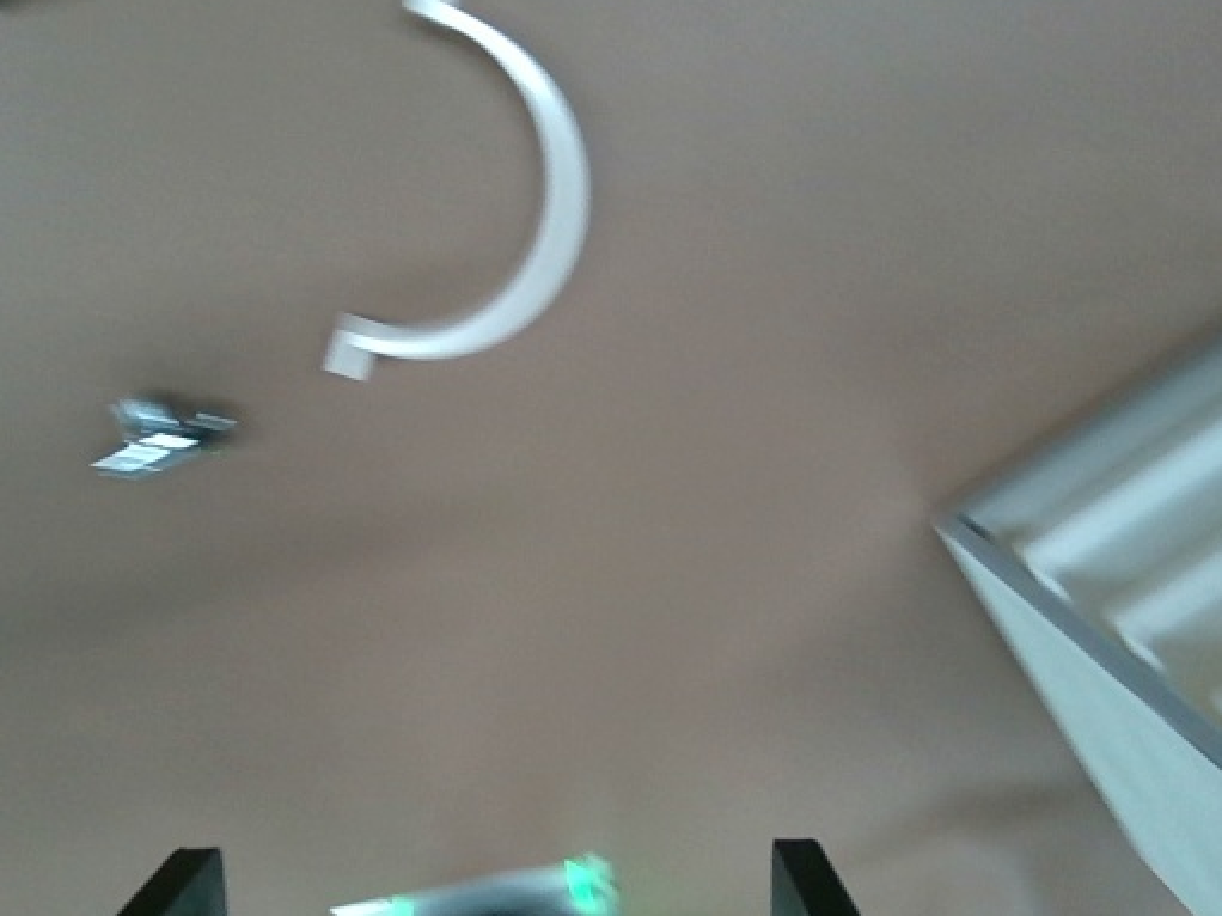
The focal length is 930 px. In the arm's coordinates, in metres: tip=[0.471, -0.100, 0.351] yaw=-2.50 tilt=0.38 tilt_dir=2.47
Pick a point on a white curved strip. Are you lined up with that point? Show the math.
White curved strip: at (359, 338)
Where the gripper would land: (469, 342)
Offset right in the image ≈ -0.054 m
Offset up in the image ≈ 0.006 m
Image right, in the arm's axes = (cos(yaw), sin(yaw)) = (cos(-2.50), sin(-2.50)) = (-0.801, -0.598)
Image up, in the arm's axes = (-sin(yaw), cos(yaw)) = (0.598, -0.801)
Move = offset right × image right + offset up × image up = -0.054 × (-0.801, -0.598) + 0.006 × (0.598, -0.801) = (0.047, 0.027) m
New position = tip + move = (0.471, -0.100) + (0.047, 0.027) = (0.518, -0.073) m
Distance to move = √(0.047² + 0.027²) = 0.054 m
Lined up (within 0.02 m)? 0.054 ≥ 0.02, so no
